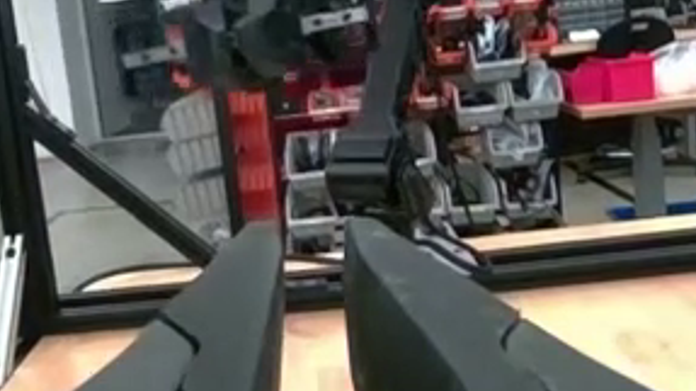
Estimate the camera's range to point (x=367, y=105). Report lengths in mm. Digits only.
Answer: 792
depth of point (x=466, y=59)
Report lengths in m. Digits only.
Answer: 2.241
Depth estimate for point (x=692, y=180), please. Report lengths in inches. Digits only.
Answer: 150.1
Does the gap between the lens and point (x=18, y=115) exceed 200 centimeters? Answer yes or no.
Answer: No.
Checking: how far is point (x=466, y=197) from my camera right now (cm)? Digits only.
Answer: 233.0
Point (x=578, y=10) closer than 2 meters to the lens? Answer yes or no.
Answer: No.
